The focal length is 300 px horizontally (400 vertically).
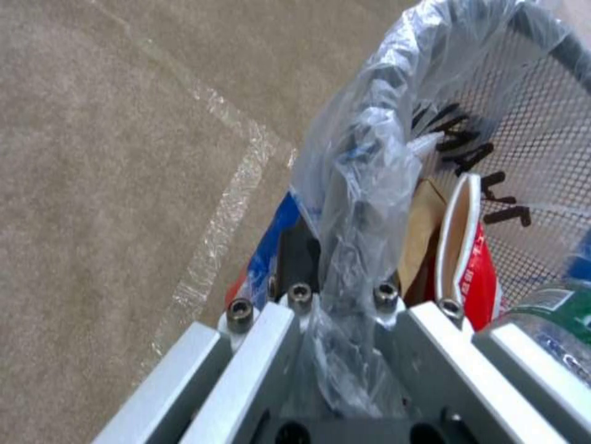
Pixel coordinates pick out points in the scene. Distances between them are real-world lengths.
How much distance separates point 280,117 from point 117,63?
310 mm

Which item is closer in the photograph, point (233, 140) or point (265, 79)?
point (233, 140)

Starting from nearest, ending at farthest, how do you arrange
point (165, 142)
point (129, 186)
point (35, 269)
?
point (35, 269) → point (129, 186) → point (165, 142)

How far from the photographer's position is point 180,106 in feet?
1.805

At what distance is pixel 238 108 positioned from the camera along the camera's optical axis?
1.948 ft

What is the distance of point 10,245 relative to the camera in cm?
37.6

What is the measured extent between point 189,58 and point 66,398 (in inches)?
18.95

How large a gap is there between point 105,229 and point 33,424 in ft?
0.614

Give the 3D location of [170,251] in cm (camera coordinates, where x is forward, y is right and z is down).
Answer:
(43.8, -18.2, 3.7)

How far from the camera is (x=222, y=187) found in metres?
0.509

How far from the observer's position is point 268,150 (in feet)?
1.881

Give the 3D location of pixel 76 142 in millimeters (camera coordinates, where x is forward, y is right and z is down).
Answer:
(459, -337, -88)

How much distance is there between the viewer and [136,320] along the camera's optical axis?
0.389 meters

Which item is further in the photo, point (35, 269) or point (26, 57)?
point (26, 57)

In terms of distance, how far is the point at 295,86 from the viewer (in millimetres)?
673

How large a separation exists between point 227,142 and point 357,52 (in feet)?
1.484

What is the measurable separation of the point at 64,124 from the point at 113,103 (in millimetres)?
77

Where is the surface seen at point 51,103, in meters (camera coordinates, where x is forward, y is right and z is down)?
(0.472, -0.386, -0.137)

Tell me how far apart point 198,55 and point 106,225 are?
33.1 cm

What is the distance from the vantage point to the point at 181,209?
18.55 inches

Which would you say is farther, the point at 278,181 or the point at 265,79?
the point at 265,79

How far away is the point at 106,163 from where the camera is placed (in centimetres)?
46.1

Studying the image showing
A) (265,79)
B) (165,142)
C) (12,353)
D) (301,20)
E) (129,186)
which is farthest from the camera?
(301,20)
